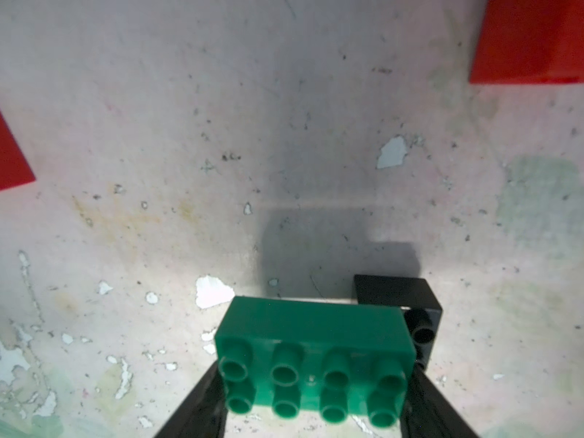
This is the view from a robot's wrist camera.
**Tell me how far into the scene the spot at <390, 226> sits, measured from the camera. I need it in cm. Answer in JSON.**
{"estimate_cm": 10.5}

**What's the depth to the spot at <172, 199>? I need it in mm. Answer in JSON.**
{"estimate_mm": 112}

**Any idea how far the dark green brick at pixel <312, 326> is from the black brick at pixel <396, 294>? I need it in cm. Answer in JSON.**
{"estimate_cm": 4.2}

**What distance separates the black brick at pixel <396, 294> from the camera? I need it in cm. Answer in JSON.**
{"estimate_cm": 10.0}

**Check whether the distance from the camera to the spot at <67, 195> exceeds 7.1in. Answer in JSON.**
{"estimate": false}

